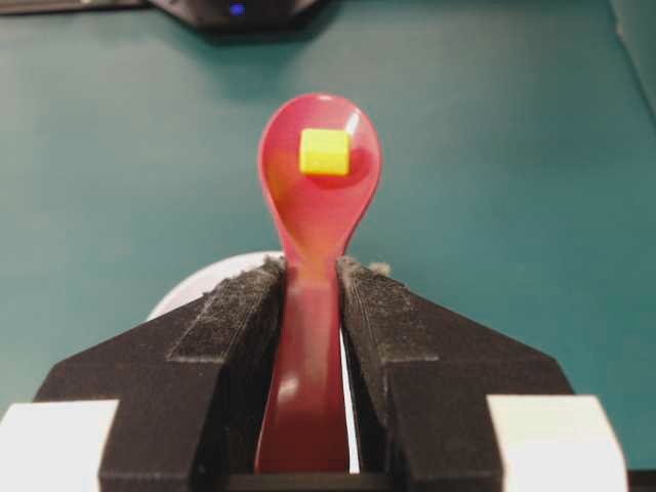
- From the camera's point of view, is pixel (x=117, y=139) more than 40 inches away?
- No.
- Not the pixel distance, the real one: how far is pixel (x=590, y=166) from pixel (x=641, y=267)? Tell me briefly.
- Around 4.0 inches.
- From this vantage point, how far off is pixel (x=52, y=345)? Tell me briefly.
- 17.7 inches from the camera.
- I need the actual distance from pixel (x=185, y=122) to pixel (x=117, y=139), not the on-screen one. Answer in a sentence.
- I'd say 2.3 inches.
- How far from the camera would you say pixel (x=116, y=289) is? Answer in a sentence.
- The camera is 18.7 inches from pixel (x=116, y=289).
